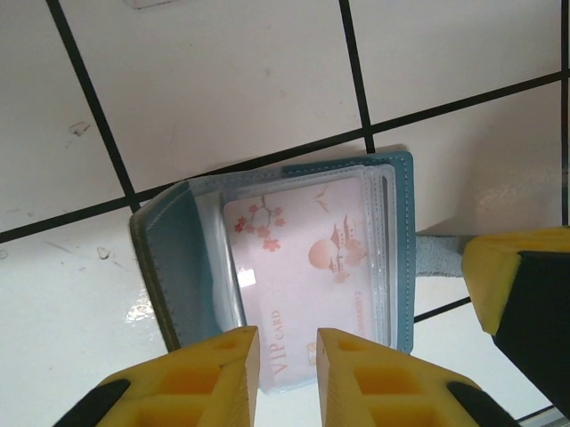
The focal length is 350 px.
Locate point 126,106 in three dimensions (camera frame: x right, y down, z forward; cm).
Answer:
(-5.8, -4.0, 12.8)

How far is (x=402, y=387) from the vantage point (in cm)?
7.0

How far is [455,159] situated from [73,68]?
6.29 inches

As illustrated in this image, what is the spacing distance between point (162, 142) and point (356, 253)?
0.090 meters

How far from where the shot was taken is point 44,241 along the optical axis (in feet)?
0.442

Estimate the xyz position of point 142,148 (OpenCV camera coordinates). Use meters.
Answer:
(-0.054, -0.026, 0.133)

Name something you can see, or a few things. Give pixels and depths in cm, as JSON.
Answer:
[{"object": "top credit card", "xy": [303, 267], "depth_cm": 14.4}]

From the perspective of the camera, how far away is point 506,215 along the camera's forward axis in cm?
17.5

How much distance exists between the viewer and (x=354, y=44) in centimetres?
13.9

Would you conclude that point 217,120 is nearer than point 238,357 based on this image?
No

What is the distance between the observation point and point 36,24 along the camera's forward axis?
11.6cm

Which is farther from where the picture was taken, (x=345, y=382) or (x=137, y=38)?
(x=137, y=38)

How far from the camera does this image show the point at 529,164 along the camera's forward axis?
17.0 cm

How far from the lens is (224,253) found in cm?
14.1

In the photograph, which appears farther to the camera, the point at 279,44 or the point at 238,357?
the point at 279,44

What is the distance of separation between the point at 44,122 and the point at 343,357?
0.127 m

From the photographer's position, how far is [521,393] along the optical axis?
211 mm

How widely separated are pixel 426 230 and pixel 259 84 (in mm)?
102
